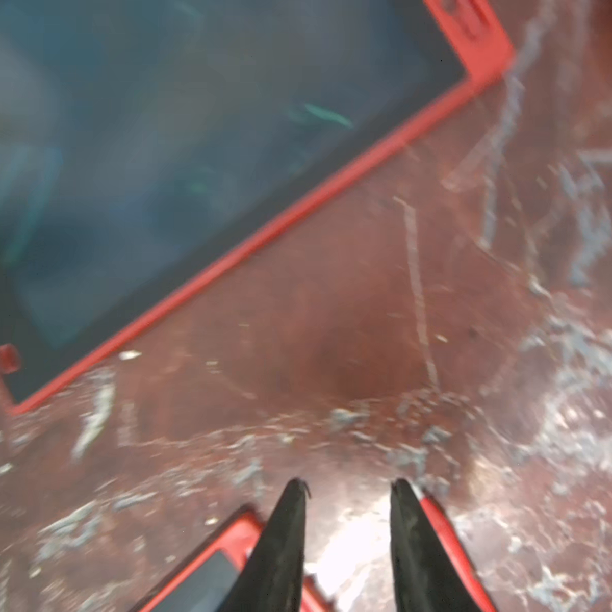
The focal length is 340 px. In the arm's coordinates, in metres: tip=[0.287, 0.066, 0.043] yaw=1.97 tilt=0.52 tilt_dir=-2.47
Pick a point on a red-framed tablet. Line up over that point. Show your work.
Red-framed tablet: pixel (107, 143)
Spot straight below the gripper: (359, 456)
Error right in the picture ~ -0.096 m
Error up in the picture ~ 0.108 m
Picture right, in the arm's axes = (cos(yaw), sin(yaw)) = (cos(1.97), sin(1.97)) = (-0.389, 0.921)
Picture up, in the arm's axes = (-sin(yaw), cos(yaw)) = (-0.921, -0.389)
Move = error right * picture right + error up * picture up = -0.096 * (-0.389, 0.921) + 0.108 * (-0.921, -0.389) = (-0.062, -0.130) m
Goal = tip + move = (0.287, 0.066) + (-0.062, -0.130) = (0.225, -0.064) m
Length of the move = sqrt((-0.062)**2 + (-0.130)**2) = 0.144 m
Lined up already (within 0.02 m)? 0.144 >= 0.02, so no
